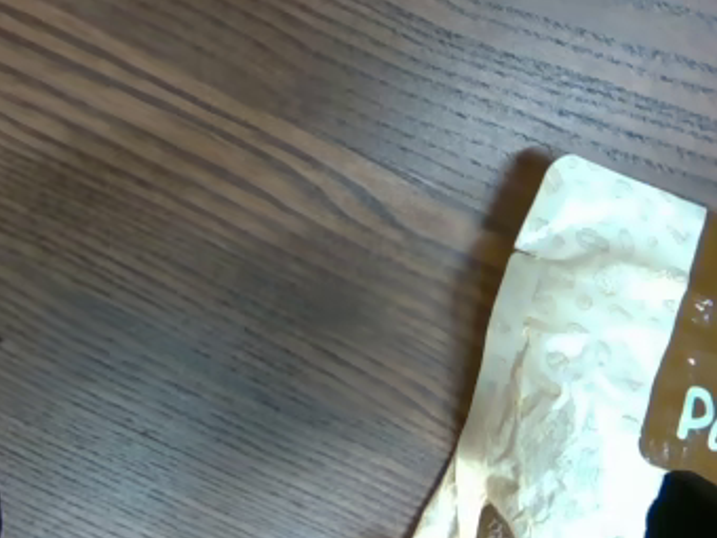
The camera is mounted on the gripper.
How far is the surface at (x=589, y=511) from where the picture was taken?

It's roughly 17.8 centimetres from the lens.

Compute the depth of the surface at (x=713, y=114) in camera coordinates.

19.5 centimetres or so.

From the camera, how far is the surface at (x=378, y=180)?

I'd estimate 19.6 centimetres.

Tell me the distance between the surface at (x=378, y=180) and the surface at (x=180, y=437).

They're about 10.0 centimetres apart.

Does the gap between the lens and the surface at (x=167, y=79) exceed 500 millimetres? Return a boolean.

False

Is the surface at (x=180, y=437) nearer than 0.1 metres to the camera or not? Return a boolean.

False

